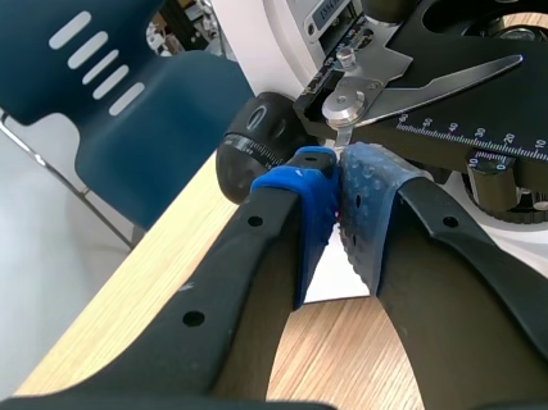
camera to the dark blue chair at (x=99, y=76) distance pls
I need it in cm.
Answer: 118.8 centimetres
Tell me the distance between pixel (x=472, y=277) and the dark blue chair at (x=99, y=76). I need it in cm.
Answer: 123.5 centimetres
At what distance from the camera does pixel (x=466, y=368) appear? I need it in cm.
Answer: 8.4 centimetres
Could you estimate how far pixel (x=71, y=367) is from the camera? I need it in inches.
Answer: 16.8 inches
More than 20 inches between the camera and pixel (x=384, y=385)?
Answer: No
